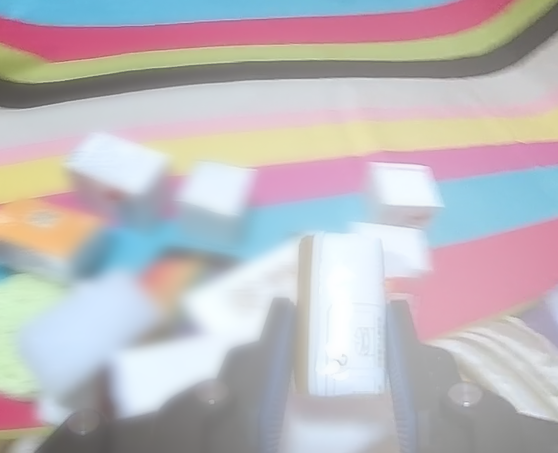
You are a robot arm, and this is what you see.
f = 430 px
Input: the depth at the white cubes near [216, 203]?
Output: 26.3 cm or so.
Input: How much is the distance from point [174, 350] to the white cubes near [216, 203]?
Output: roughly 12.5 cm
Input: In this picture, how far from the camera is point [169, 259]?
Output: The depth is 23.4 cm.
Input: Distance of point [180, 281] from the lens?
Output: 22.4 cm, roughly.
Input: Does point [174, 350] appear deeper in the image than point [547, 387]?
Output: No
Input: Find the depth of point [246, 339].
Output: Close to 16.1 cm.
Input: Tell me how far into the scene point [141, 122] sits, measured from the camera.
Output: 36.0 cm, roughly.
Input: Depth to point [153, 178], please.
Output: 26.1 cm or so.
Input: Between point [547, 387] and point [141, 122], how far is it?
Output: It comes to 35.7 cm.
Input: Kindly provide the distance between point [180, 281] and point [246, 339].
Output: ~7.6 cm
